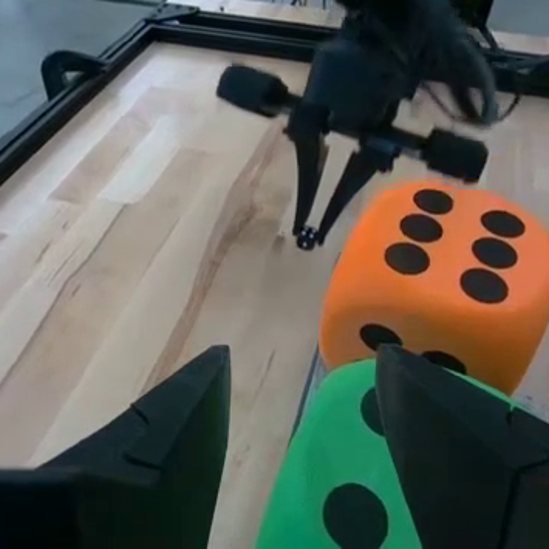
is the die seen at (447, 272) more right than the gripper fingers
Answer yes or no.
yes
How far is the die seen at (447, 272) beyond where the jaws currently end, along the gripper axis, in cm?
7.7
